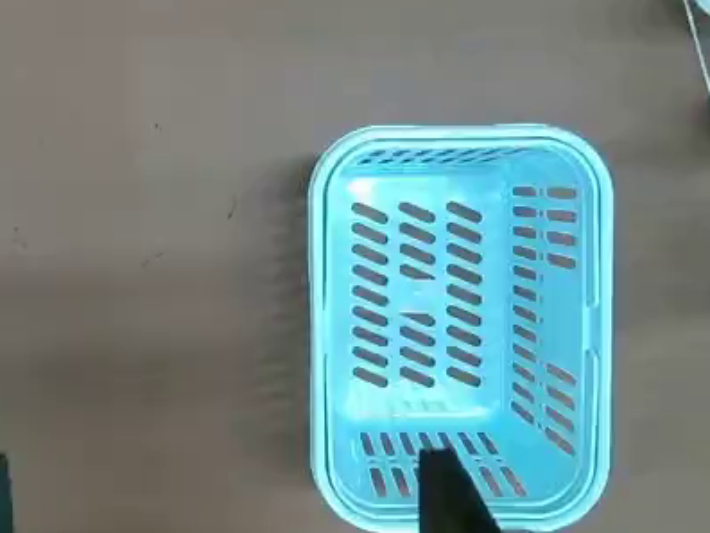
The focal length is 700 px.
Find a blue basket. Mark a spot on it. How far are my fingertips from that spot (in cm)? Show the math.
Where the fingertips would meet: at (220, 456), depth ≈ 15.6 cm
Blue basket: at (461, 237), depth ≈ 60.7 cm
Ahead = object depth − fingertip depth = 60.7 − 15.6 = 45.1 cm
Right of the fingertips ≈ 18.6 cm
Down from the fingertips ≈ -3.3 cm
Distance = √(ahead² + right² + down²) = √(45.1² + 18.6² + (-3.3)²) = 48.9 cm
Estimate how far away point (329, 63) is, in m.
0.608
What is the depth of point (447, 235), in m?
0.608
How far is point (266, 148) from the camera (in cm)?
61.2
